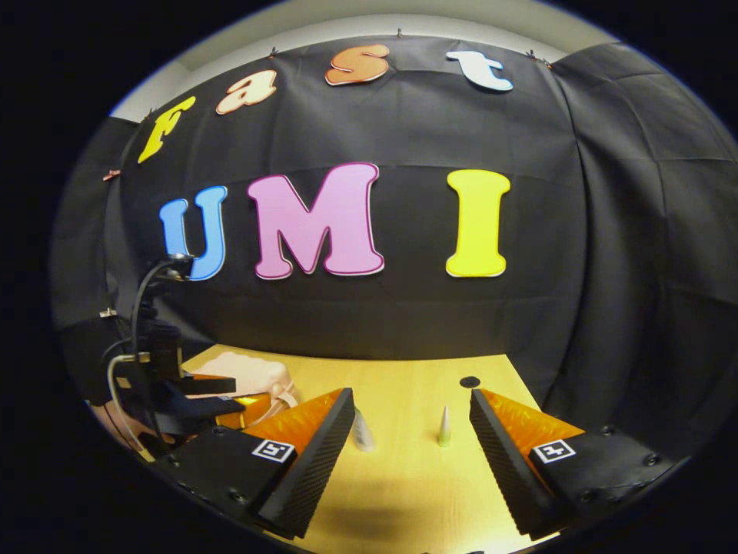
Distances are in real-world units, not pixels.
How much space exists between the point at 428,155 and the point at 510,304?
48.6 centimetres

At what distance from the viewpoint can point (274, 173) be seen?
562mm

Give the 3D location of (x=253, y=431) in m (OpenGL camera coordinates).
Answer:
(-0.058, -0.078, -0.084)

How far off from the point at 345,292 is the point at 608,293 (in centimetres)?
72.7

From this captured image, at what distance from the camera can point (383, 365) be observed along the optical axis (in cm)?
68.1

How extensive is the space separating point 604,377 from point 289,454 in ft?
2.617

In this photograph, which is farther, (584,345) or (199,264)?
(199,264)

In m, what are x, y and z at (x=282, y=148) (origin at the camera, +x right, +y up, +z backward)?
(-0.243, 0.378, -0.545)

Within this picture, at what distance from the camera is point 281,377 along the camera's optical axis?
469mm

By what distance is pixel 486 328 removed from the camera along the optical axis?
0.612 meters

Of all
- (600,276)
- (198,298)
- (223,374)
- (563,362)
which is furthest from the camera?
(198,298)

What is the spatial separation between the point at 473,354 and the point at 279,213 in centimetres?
69.1

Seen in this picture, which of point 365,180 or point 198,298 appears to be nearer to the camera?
point 365,180

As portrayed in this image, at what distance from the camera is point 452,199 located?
535 mm

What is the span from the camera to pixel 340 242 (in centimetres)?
58.7

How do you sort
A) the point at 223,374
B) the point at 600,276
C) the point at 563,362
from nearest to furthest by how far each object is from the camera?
the point at 223,374, the point at 600,276, the point at 563,362

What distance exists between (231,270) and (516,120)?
0.946m

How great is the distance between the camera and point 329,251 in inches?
23.48

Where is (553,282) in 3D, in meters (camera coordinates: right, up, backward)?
(0.510, -0.015, -0.549)

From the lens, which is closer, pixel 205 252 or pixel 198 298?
pixel 205 252

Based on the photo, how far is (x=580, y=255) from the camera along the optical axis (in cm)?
52.0

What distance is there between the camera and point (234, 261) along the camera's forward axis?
641mm

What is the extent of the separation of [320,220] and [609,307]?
81.3 cm
